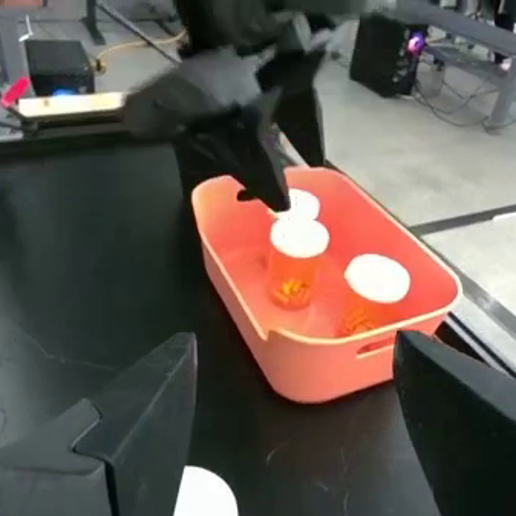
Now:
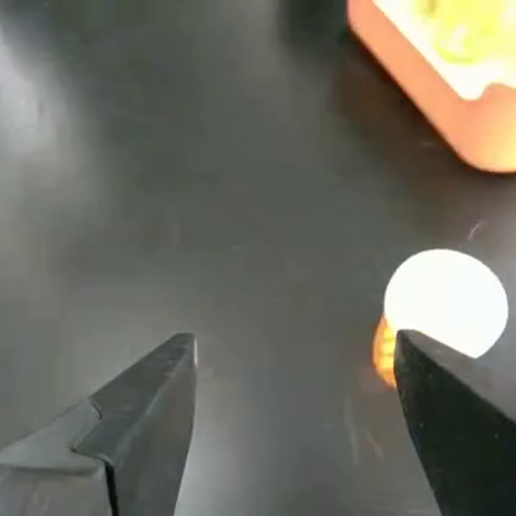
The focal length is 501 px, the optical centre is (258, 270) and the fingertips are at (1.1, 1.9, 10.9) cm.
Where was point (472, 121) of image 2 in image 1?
[270, 358]
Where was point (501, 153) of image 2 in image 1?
[298, 387]
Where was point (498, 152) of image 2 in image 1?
[295, 386]
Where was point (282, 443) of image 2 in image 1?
out of view
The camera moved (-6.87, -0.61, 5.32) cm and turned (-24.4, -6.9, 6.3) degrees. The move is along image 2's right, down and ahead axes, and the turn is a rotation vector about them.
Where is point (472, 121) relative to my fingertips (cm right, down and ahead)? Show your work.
Match in image 1: (270, 358)
Lens distortion: small
Without the rotation = (270, 358) rotated by (24.4, 6.9, -6.3) degrees = (330, 136)
Shift in x = 330 - 472 = -142 px
Pixels from centre = 330 - 258 = 72 px
Depth = (focal length * move right - pixels from centre * move ahead) / shift = (501 * (-6.87) - 72 * 5.32) / (-142) = (-3441.87 - 383.04) / (-142) = -3824.91 / (-142) = 26.9 cm
Right of the camera = (x - centre x) * depth / focal length = (472 - 258) * 26.9 / 501 = 11.5 cm
Down from the camera = (y - centre y) * depth / focal length = (121 - 270) * 26.9 / 501 = -8.0 cm
Offset = (right, down, depth) - fingertips = (11.5, -8.0, 26.9) - (1.1, 1.9, 10.9) = (10.4, -9.9, 16.0) cm
Would closing now pinch that exact spot? no
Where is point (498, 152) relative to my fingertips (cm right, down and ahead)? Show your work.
Match in image 1: (295, 386)
Lens distortion: small
Without the rotation = (295, 386) rotated by (24.4, 6.9, -6.3) degrees = (358, 161)
Shift in x = 358 - 498 = -140 px
Pixels from centre = 358 - 258 = 100 px
Depth = (focal length * move right - pixels from centre * move ahead) / shift = (501 * (-6.87) - 100 * 5.32) / (-140) = (-3441.87 - 532) / (-140) = -3973.87 / (-140) = 28.4 cm
Right of the camera = (x - centre x) * depth / focal length = (498 - 258) * 28.4 / 501 = 13.6 cm
Down from the camera = (y - centre y) * depth / focal length = (152 - 270) * 28.4 / 501 = -6.7 cm
Offset = (right, down, depth) - fingertips = (13.6, -6.7, 28.4) - (1.1, 1.9, 10.9) = (12.5, -8.6, 17.5) cm
Would closing now pinch that exact spot? no
